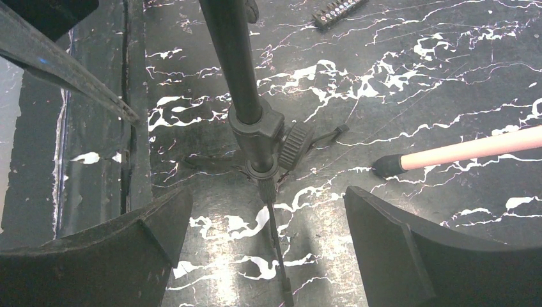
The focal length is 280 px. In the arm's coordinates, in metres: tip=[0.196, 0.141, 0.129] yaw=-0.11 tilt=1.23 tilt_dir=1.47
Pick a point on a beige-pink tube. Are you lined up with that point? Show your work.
Beige-pink tube: pixel (522, 140)
Going straight down, the gripper lands at: (272, 220)
Error right in the picture: about 0.163 m
Error up in the picture: about 0.034 m
Picture right, in the arm's axes = (cos(yaw), sin(yaw)) = (cos(-0.11), sin(-0.11)) = (0.994, -0.110)
Picture up, in the arm's axes = (-sin(yaw), cos(yaw)) = (0.110, 0.994)
Move = error right * picture right + error up * picture up = 0.163 * (0.994, -0.110) + 0.034 * (0.110, 0.994) = (0.166, 0.016) m
New position = tip + move = (0.196, 0.141) + (0.166, 0.016) = (0.362, 0.157) m
Length of the move = sqrt(0.166^2 + 0.016^2) = 0.167 m
Lined up (within 0.02 m)? 0.167 >= 0.02, so no
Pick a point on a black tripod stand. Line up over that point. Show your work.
Black tripod stand: pixel (266, 140)
Going straight down, the gripper lands at: (272, 220)
Error right in the picture: about 0.001 m
Error up in the picture: about 0.013 m
Picture right, in the arm's axes = (cos(yaw), sin(yaw)) = (cos(-0.11), sin(-0.11)) = (0.994, -0.110)
Picture up, in the arm's axes = (-sin(yaw), cos(yaw)) = (0.110, 0.994)
Move = error right * picture right + error up * picture up = 0.001 * (0.994, -0.110) + 0.013 * (0.110, 0.994) = (0.002, 0.013) m
New position = tip + move = (0.196, 0.141) + (0.002, 0.013) = (0.198, 0.154) m
Length of the move = sqrt(0.002^2 + 0.013^2) = 0.013 m
Already lined up (within 0.02 m)? 0.013 < 0.02, so yes
